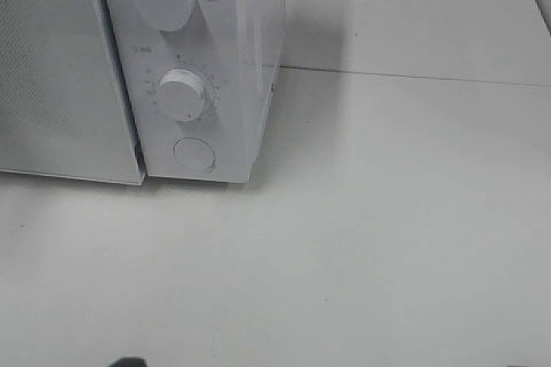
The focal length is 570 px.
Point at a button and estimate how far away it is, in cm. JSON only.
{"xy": [191, 151], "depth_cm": 49.5}
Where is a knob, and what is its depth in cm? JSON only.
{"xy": [184, 97], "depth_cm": 44.1}
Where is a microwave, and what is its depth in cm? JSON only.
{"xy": [97, 90], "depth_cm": 45.9}
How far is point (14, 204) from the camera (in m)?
0.503
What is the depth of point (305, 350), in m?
0.409
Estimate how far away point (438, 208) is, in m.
0.523
